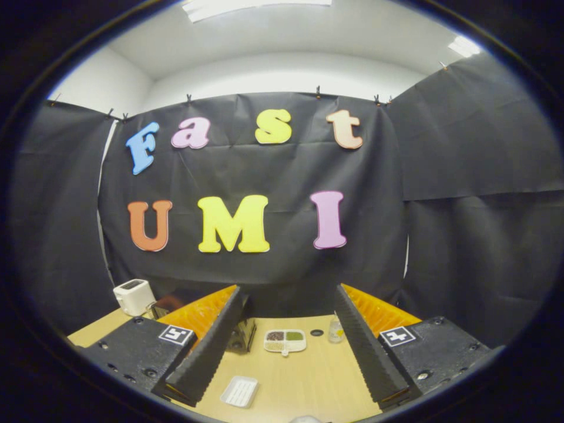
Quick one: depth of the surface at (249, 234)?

87.6 centimetres

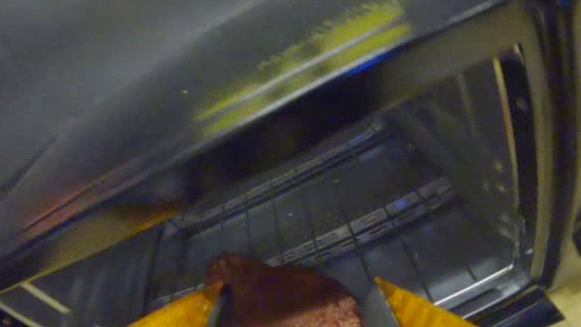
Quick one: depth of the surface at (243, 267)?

19.2 centimetres

